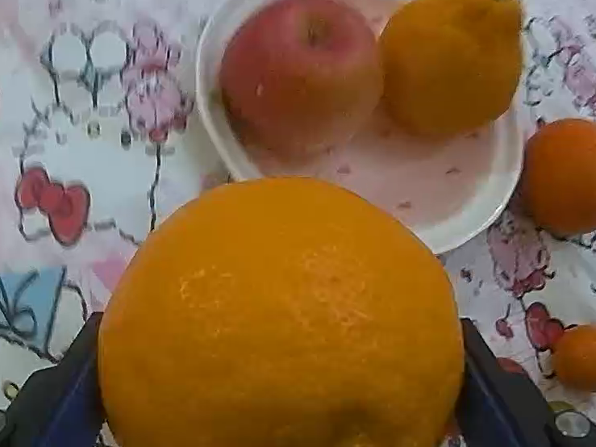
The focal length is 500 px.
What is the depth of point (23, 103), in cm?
24.7
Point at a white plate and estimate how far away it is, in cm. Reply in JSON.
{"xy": [471, 192], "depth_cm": 27.3}
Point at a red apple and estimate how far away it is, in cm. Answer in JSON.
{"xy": [299, 73], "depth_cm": 21.8}
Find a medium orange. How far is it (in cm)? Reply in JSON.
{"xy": [577, 176], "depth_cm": 24.2}
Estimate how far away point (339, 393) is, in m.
0.078
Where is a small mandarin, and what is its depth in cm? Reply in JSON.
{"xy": [588, 357], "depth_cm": 22.6}
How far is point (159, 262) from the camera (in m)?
0.092
